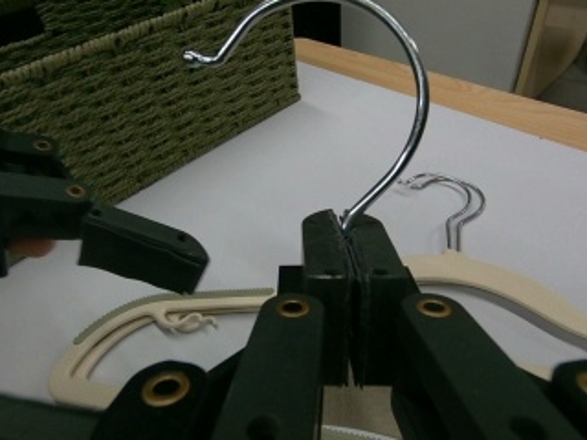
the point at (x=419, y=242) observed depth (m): 0.261
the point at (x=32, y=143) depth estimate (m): 0.127
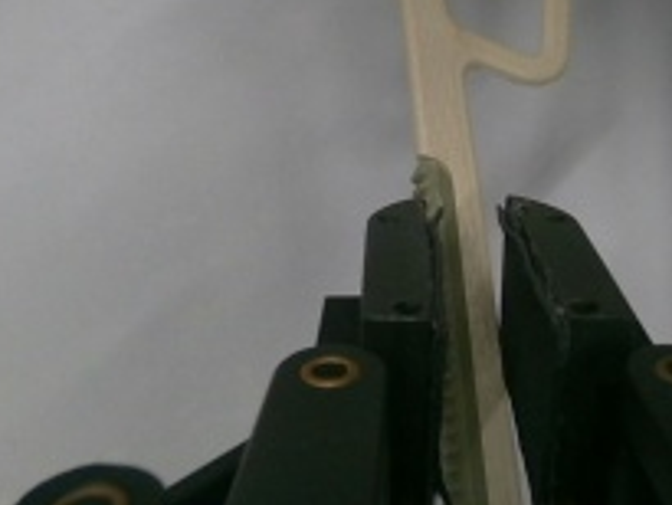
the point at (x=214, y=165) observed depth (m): 0.173
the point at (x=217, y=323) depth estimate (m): 0.157
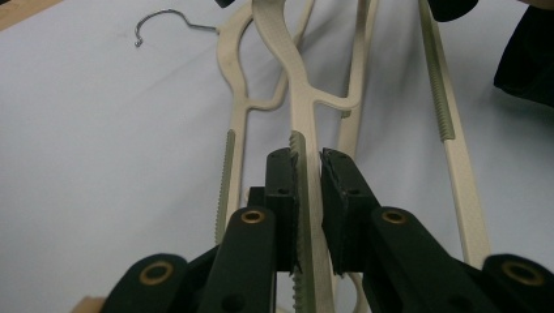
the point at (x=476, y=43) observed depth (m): 0.225
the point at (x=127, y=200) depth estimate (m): 0.180
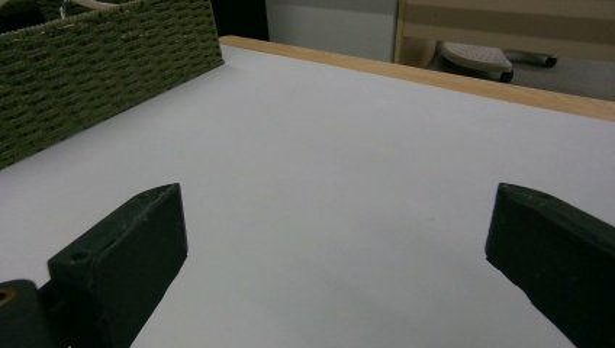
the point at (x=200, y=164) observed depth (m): 0.317
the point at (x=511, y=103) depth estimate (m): 0.356
